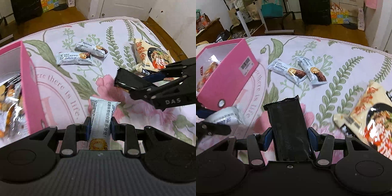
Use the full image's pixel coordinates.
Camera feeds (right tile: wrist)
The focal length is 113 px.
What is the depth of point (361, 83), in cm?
22.7
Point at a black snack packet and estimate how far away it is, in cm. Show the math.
Location: (288, 128)
Opposite edges: (273, 135), (306, 127)
Size in the image = √((306 - 273)² + (135 - 127)²) = 34 px
Actual size ≈ 4.4 cm
Depth = focal length × actual size / size in the image = 113 × 4.4 / 34 = 14.6 cm
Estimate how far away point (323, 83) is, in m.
0.242
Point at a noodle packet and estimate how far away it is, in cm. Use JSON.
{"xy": [381, 120], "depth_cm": 14.3}
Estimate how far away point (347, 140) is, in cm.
8.4
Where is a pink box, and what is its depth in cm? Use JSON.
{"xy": [231, 78], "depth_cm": 24.9}
